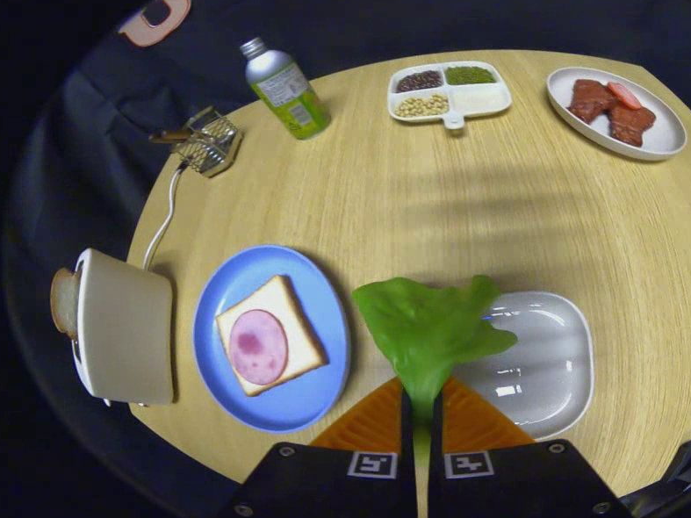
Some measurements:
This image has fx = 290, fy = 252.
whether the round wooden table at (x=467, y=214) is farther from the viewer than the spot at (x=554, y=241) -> yes
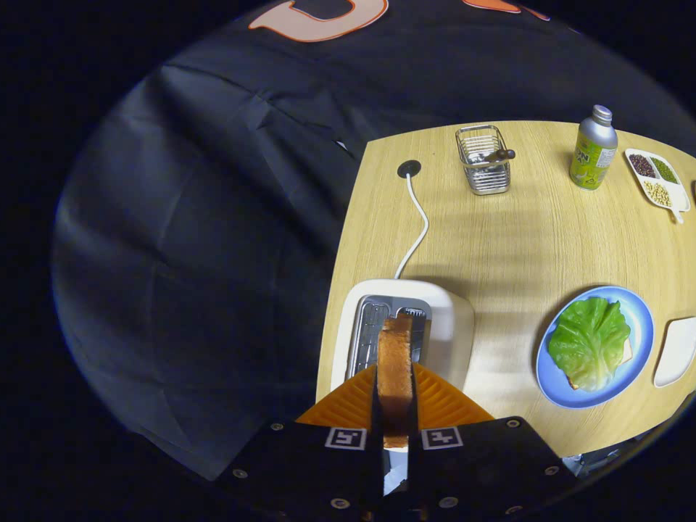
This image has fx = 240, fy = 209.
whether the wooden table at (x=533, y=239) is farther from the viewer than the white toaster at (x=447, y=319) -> yes
